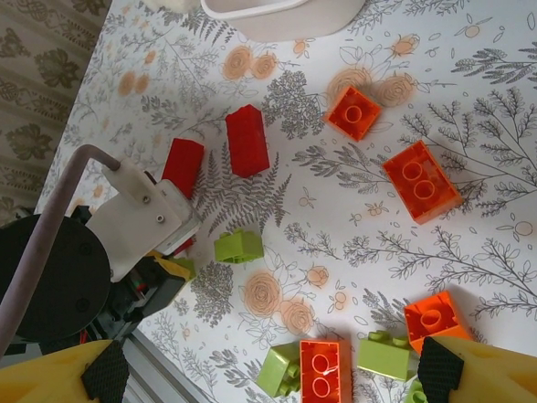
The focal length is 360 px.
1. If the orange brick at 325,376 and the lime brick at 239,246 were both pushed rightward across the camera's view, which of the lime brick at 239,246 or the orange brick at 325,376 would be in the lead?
The orange brick.
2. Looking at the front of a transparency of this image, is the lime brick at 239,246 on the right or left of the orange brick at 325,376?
Left.
